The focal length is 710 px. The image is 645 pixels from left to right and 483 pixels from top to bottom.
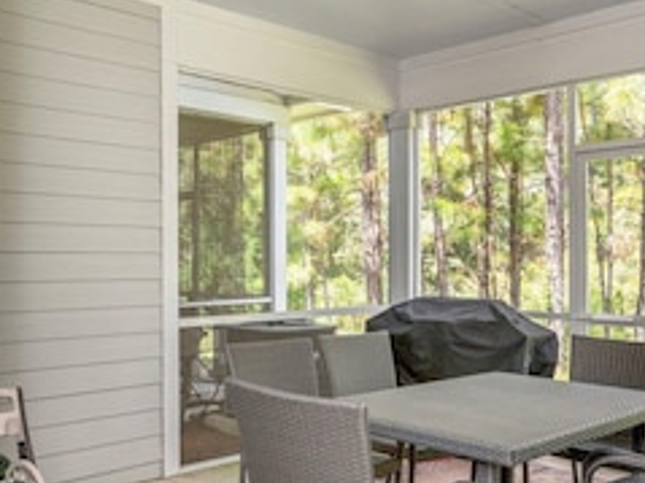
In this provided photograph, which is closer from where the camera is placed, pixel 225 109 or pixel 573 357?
pixel 573 357

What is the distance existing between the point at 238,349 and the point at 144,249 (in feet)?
3.75

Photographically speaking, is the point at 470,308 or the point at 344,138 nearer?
the point at 470,308

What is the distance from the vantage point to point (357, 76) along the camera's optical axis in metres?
5.71

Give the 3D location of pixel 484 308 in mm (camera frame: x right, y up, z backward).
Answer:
(951, -418, -4704)

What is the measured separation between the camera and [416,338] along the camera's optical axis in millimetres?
4742

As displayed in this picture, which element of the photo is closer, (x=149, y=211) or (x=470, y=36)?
(x=149, y=211)

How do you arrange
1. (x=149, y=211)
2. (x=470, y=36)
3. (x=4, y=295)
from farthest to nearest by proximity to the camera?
(x=470, y=36), (x=149, y=211), (x=4, y=295)

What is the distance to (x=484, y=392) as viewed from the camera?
3306mm

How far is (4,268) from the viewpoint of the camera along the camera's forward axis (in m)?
3.47

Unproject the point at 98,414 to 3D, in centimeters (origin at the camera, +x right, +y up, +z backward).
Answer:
(-128, -98, -387)

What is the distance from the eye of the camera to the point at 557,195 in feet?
18.4

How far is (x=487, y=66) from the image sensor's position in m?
5.60

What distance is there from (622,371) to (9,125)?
3.31m

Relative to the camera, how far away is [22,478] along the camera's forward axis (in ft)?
7.70

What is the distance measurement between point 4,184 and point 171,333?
1.37 m

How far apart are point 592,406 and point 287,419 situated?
1.43 metres

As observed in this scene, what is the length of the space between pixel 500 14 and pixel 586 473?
3.07 m

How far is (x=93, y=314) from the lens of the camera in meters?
3.86

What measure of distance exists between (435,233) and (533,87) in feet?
4.63

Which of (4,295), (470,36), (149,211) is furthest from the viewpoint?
(470,36)

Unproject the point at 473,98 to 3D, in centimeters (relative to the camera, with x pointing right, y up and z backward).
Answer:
(107, 108, -568)

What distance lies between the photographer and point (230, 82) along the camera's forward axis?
15.6 ft
